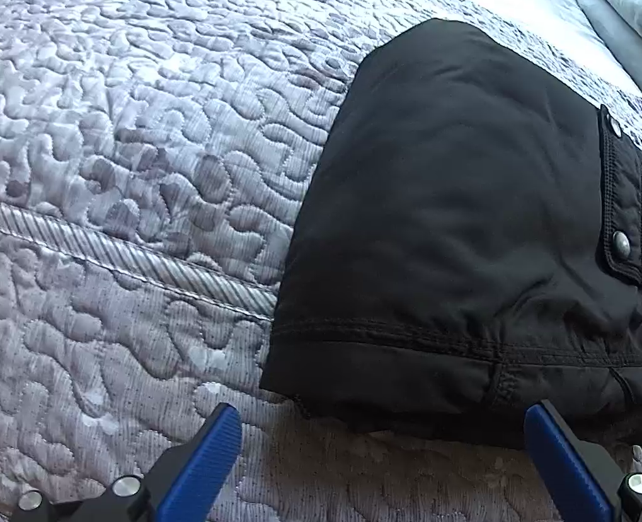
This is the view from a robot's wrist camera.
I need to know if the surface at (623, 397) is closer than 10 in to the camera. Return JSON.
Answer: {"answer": true}
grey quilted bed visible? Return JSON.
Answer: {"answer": true}
